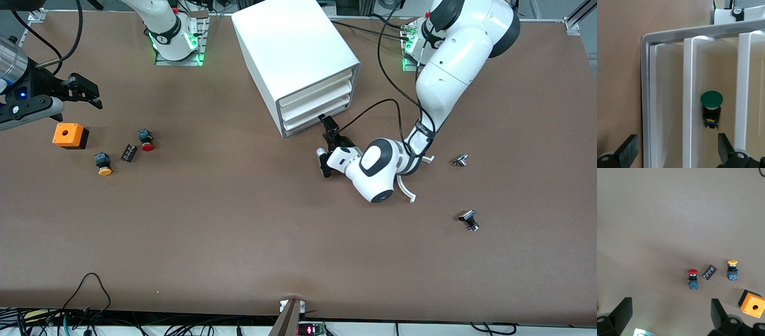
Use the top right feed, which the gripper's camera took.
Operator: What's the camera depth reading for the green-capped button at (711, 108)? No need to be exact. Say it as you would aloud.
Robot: Twenty-three centimetres.
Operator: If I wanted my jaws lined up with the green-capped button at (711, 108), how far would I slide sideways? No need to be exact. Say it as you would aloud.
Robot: Right: five centimetres.
